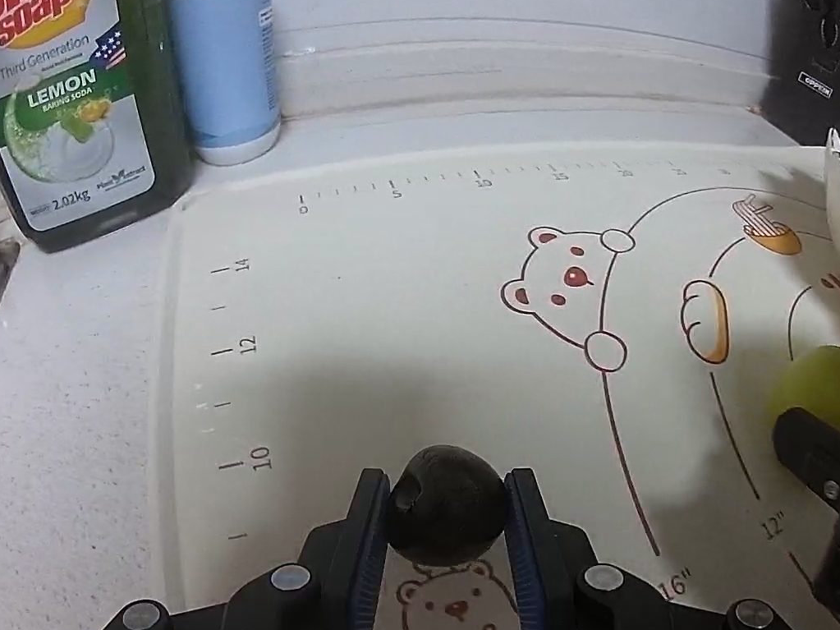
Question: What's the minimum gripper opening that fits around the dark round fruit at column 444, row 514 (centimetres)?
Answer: 2.6 cm

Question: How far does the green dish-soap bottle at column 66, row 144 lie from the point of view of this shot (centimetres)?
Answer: 17.7 cm

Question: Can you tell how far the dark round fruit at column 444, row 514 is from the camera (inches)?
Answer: 4.2 in

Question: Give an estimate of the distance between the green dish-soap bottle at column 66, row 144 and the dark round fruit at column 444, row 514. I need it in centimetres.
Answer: 23.9 cm

